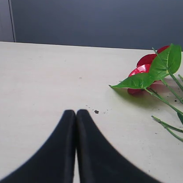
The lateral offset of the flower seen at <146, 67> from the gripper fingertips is 15.9cm to the right.
